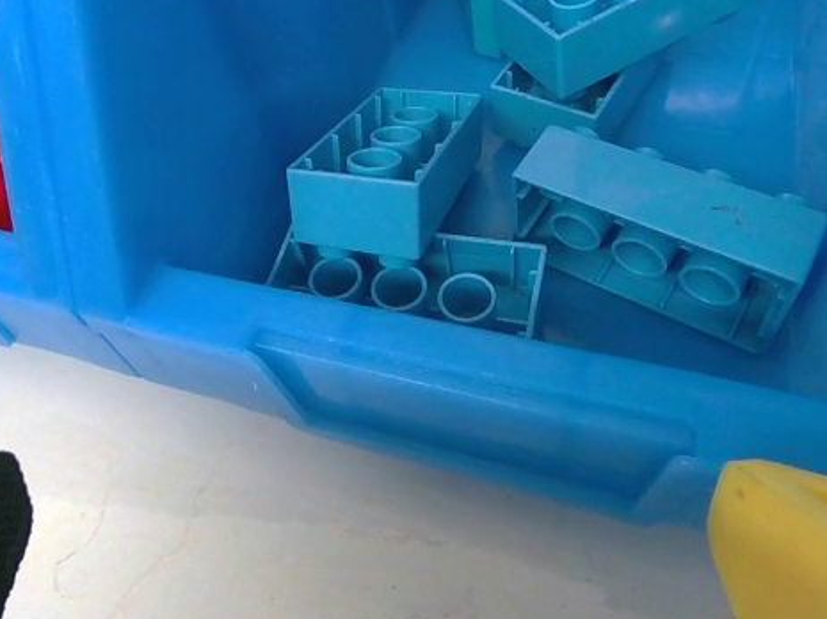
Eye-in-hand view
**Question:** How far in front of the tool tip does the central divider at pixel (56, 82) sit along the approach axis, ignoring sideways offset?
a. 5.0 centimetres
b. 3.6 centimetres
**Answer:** a

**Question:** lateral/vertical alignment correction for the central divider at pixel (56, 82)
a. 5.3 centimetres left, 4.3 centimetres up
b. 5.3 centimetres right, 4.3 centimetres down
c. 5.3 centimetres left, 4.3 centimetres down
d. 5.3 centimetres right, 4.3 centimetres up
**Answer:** a

